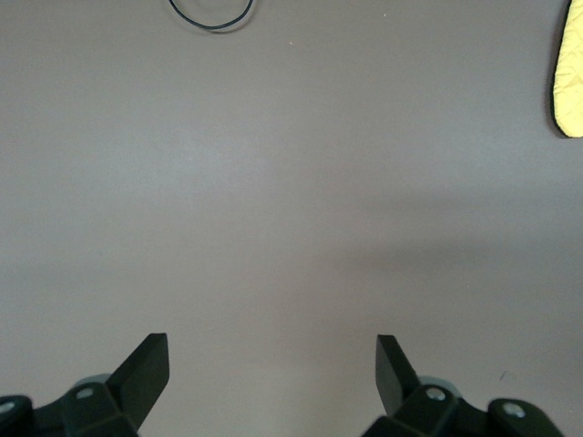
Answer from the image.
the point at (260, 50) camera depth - 57.7 cm
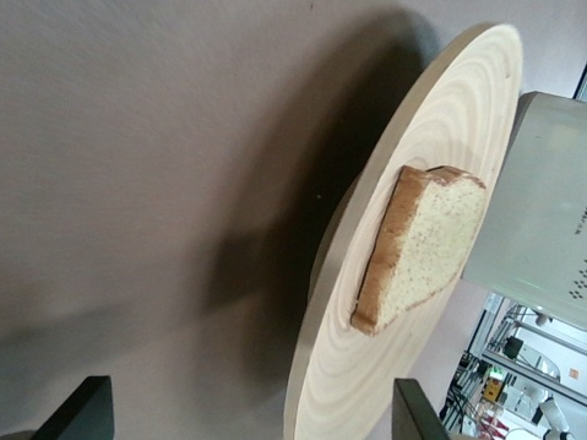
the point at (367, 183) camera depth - 18.8 cm
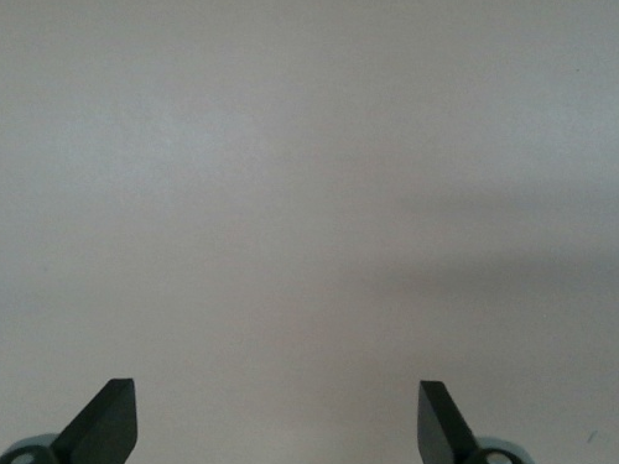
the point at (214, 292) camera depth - 62.4 cm
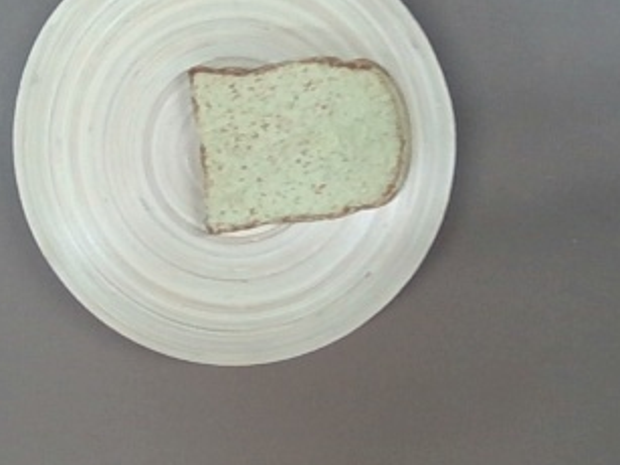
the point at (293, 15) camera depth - 53.7 cm
